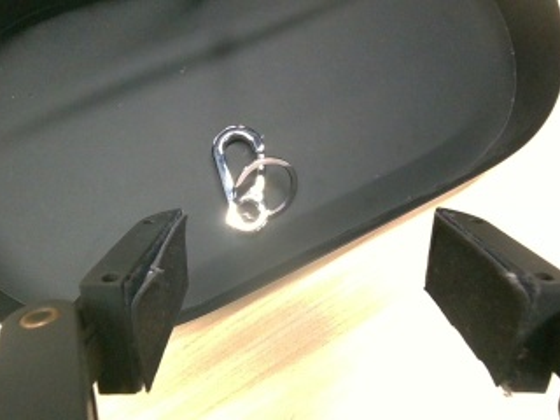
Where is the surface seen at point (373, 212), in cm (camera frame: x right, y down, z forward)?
(4.5, 0.1, 18.5)

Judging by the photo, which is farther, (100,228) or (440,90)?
(440,90)

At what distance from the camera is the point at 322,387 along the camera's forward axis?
0.550 ft

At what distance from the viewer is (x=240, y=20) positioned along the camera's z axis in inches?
7.31

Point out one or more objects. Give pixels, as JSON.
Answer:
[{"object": "key ring", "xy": [251, 179]}]

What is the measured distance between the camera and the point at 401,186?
0.190 meters

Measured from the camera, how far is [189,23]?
18.0 cm

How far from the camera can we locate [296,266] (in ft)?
0.566

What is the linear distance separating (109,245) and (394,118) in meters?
0.149

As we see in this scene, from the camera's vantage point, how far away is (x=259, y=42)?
186 millimetres

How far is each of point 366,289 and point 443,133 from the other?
0.300ft

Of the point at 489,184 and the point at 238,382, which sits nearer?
the point at 238,382

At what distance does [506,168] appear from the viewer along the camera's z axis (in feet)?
0.673

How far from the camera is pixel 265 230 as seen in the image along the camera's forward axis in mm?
173

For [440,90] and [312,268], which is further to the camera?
[440,90]

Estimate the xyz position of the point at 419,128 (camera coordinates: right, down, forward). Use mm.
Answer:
(71, -42, 197)

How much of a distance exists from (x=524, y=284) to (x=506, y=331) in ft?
0.035

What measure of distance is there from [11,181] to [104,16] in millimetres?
85
